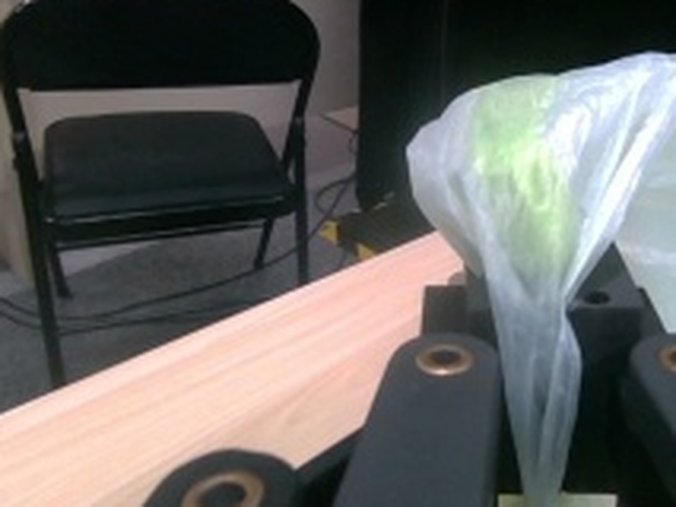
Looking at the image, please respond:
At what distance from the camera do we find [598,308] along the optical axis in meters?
0.080

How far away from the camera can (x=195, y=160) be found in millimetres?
1303

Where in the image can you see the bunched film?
[614, 172]

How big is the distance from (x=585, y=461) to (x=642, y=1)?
145.0 cm

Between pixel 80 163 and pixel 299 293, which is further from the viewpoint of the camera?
pixel 80 163

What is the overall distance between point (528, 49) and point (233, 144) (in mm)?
726

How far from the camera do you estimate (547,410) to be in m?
0.082

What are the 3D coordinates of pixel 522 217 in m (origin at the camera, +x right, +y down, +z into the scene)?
(0.027, -0.005, 0.098)

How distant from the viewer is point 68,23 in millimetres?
971

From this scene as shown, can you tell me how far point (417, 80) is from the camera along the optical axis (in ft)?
5.428

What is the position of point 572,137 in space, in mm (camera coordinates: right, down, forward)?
(41, -20, 114)

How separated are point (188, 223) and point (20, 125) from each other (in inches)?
11.18

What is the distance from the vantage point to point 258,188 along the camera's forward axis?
1.243m

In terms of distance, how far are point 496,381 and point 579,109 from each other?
72mm

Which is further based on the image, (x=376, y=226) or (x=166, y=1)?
(x=376, y=226)

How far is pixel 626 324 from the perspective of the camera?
7.9 cm

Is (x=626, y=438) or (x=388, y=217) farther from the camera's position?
(x=388, y=217)

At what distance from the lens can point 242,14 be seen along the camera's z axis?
1.013 meters
